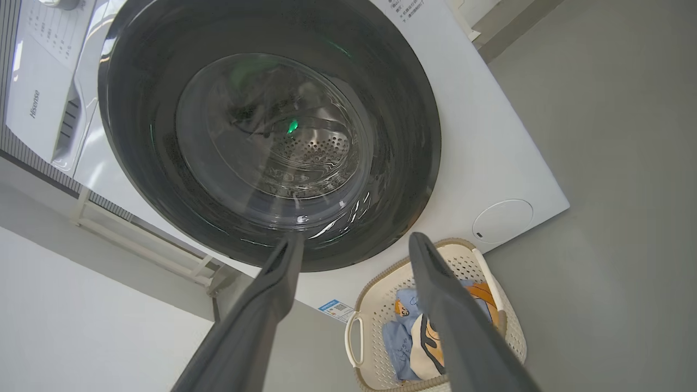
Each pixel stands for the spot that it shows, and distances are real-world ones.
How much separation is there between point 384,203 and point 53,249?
164.7cm

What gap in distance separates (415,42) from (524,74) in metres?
0.69

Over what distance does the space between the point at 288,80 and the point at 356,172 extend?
0.17 m

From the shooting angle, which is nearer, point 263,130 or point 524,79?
point 263,130

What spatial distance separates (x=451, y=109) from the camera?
35.8 cm

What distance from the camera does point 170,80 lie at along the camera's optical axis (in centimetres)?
33.8

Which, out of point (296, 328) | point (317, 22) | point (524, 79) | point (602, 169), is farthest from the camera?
point (296, 328)

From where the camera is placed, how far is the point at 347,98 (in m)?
0.36

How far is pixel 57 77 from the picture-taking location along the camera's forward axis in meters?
0.34

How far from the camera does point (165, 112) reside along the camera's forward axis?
368mm

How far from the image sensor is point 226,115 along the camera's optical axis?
0.41 metres

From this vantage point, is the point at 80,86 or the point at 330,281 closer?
the point at 80,86

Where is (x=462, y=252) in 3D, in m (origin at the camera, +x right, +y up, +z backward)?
(0.200, -0.102, -0.470)

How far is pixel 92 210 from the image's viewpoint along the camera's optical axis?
1.45 meters

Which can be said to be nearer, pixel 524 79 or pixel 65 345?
pixel 524 79

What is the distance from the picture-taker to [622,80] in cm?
54.2

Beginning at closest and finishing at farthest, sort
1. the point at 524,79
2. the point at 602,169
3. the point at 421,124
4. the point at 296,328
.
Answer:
the point at 421,124, the point at 602,169, the point at 524,79, the point at 296,328

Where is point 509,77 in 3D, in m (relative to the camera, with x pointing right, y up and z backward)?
(0.513, 0.375, -0.842)

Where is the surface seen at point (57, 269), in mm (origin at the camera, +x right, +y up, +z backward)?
(-1332, -341, -1160)

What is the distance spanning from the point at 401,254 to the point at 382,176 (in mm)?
205

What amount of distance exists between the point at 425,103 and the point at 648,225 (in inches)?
15.35

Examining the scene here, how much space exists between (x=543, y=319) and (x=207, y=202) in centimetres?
58.1

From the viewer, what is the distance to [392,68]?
292mm
